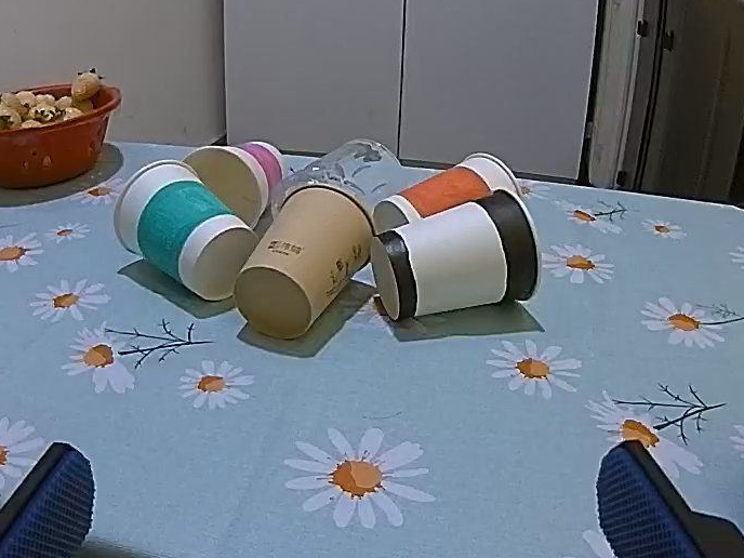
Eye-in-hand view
Prompt: If you measured the brown paper cup at (315, 244) with a tape, what would you get along its longest side? I need it in centimeters. Round it.
Response: 10 cm.

Prompt: i wonder if the brown paper cup at (315, 244) is wider than 2 cm
Response: Yes.

Prompt: When you look at this picture and think about how far things are from the camera, which would you say is nearer, the red bowl or the brown paper cup at (315, 244)?
Response: The brown paper cup.

